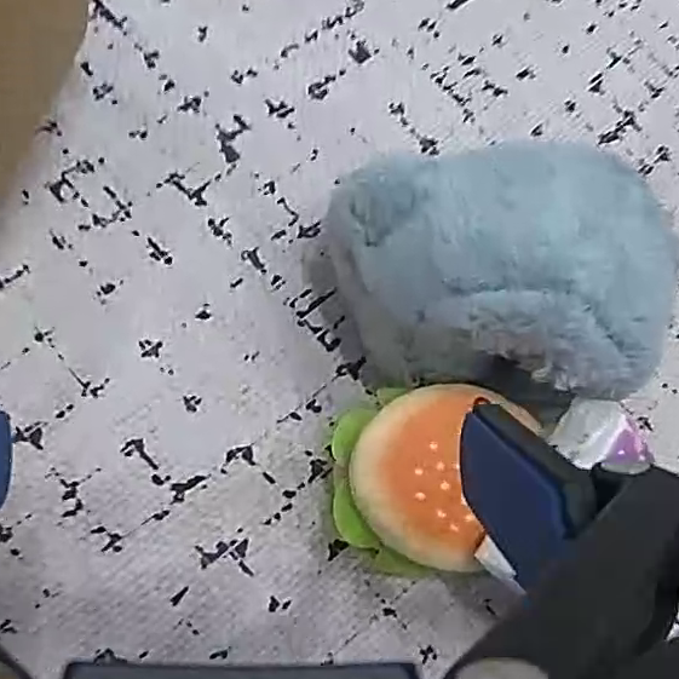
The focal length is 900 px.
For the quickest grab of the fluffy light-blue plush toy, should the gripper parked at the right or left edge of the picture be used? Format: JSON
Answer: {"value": "right"}
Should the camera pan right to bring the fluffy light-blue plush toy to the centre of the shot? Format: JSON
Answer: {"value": "yes"}
